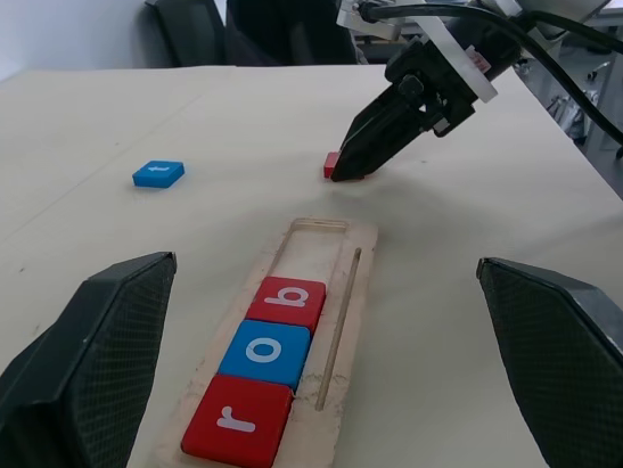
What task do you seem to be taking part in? Lettered tiles seem to be getting placed in a row in a wooden tray to spell a word.
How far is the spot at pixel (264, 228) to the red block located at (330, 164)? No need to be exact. 8 cm
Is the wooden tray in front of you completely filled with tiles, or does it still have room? The wooden tray is only partly filled, with an empty space at its far end.
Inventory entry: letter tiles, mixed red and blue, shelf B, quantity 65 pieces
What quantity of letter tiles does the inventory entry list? 65 pieces
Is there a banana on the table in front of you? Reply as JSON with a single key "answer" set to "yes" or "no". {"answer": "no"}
